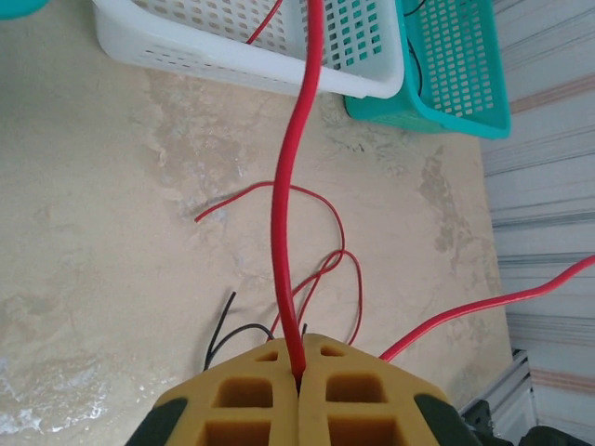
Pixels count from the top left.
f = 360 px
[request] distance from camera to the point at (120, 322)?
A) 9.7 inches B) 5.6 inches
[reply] A)
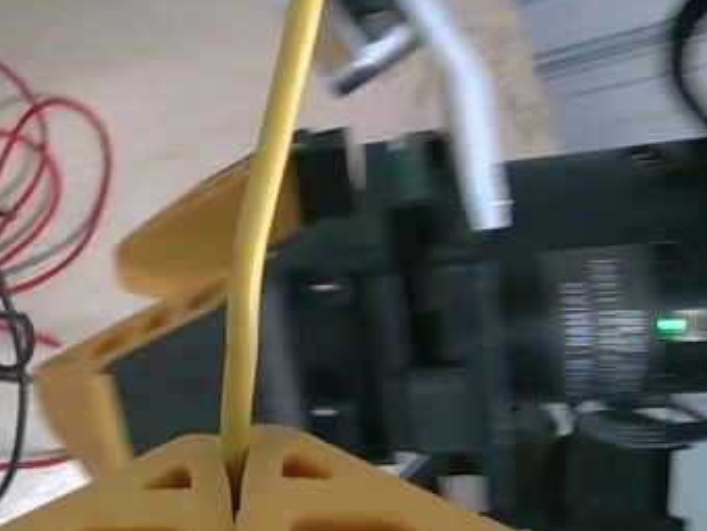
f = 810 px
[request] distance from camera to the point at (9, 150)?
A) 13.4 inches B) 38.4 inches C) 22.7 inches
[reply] A)
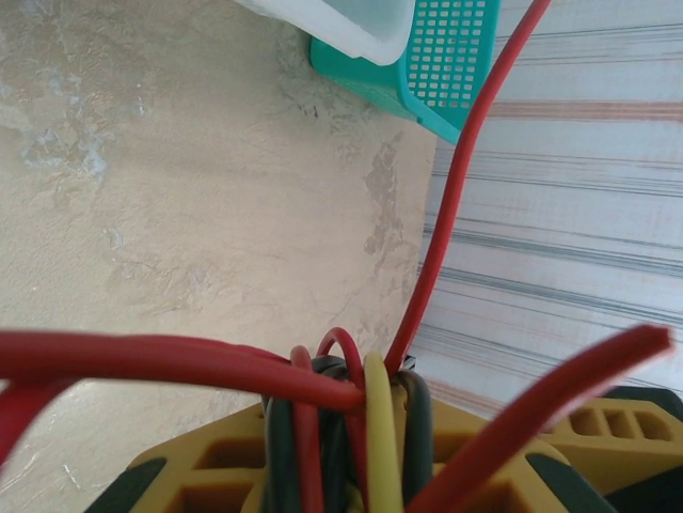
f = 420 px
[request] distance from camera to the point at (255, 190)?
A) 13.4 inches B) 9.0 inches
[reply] A)
